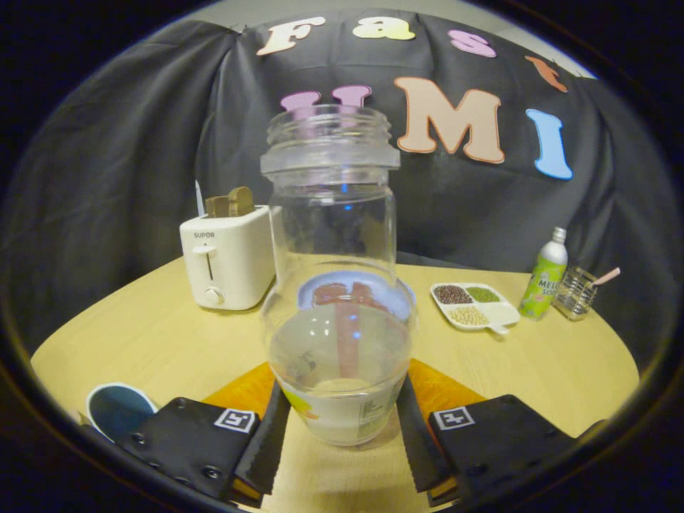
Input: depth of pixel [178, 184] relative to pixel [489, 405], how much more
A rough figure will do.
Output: 631 mm.
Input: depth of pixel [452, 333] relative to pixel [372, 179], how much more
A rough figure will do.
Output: 238 mm.
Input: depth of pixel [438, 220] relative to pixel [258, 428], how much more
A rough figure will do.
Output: 569 mm.
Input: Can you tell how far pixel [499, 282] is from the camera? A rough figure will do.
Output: 446 mm.
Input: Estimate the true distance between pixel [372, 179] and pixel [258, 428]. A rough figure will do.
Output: 111 mm.
